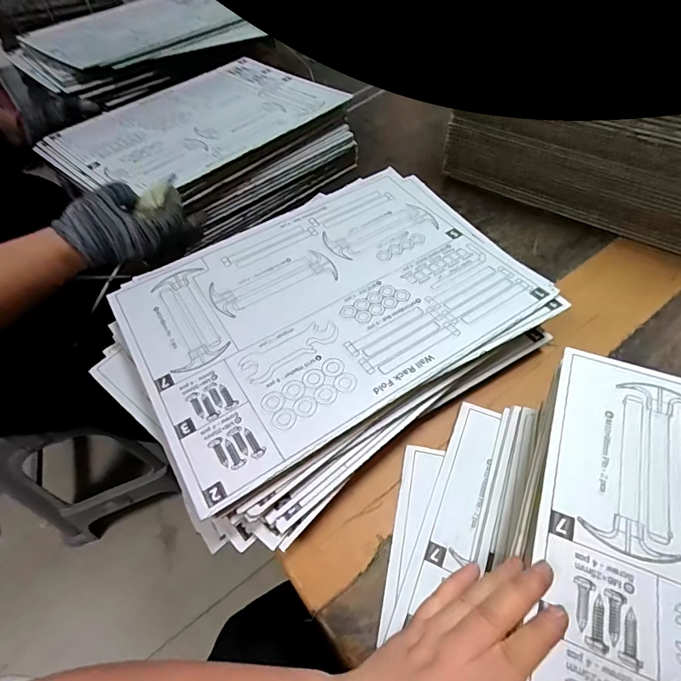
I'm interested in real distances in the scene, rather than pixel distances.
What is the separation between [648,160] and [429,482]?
45.1 centimetres

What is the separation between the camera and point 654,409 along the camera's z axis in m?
0.307

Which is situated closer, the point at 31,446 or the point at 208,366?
the point at 208,366

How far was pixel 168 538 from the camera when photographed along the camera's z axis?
3.533ft

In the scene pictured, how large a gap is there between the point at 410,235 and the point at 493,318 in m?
0.149

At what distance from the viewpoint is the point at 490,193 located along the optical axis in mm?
648

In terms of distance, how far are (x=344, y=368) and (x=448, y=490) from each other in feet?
0.462

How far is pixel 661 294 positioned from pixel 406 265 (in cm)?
31.6

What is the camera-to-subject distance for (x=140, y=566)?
1063 mm

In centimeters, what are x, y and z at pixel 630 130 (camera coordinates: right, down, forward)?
(33.4, -24.2, 47.6)

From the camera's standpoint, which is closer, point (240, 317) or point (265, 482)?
point (265, 482)

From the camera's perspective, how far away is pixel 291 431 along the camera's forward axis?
1.096 feet

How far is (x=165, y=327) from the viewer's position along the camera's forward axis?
41.2 cm

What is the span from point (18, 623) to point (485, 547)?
1.193m

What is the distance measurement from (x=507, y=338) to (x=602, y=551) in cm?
18.7

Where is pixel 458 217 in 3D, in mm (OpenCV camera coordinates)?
(143, -149, 500)

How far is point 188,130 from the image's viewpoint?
62.5 cm

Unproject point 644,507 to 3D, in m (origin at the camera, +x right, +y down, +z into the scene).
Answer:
(0.199, 0.110, 0.271)

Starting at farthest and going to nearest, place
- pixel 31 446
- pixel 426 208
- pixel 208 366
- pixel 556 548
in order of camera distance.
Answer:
1. pixel 31 446
2. pixel 426 208
3. pixel 208 366
4. pixel 556 548

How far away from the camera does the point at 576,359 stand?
1.098 feet

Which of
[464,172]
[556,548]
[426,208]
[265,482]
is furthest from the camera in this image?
[464,172]

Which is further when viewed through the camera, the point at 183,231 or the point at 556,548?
the point at 183,231

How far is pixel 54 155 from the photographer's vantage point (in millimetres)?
586
